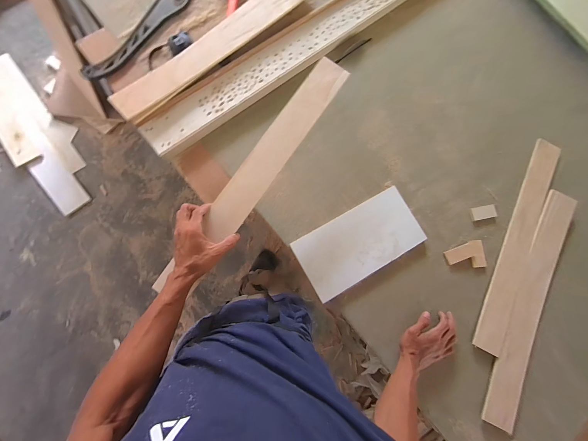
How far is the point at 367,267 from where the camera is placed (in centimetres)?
65.5

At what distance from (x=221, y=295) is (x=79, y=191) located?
3.065 ft

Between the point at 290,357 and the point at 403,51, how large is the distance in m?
0.870

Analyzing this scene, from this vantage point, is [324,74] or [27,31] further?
[27,31]

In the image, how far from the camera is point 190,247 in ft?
1.518

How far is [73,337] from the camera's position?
1.253m

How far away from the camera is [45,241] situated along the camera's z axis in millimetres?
1329

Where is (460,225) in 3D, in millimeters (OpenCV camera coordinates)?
(460, 13, 714)

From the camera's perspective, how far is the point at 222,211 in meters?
0.528

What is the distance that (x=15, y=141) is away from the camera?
1.368 m

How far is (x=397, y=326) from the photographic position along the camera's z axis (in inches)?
25.75

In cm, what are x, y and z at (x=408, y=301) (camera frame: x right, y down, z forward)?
(29.6, 20.9, 66.8)

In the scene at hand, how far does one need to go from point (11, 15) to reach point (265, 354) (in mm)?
2396

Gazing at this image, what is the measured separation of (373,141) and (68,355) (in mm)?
1658

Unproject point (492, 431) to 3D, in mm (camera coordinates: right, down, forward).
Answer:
(475, 506, 618)

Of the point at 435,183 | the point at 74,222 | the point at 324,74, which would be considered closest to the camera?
the point at 324,74

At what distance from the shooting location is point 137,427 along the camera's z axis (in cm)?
25.7

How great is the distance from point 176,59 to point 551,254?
1106 mm

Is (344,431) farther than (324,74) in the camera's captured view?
No

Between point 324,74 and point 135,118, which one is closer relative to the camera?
point 324,74

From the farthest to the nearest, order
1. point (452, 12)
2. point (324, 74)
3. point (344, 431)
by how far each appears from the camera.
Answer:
1. point (452, 12)
2. point (324, 74)
3. point (344, 431)

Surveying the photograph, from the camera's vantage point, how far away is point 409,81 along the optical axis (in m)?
0.760

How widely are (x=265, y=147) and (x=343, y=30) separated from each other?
48.8 centimetres
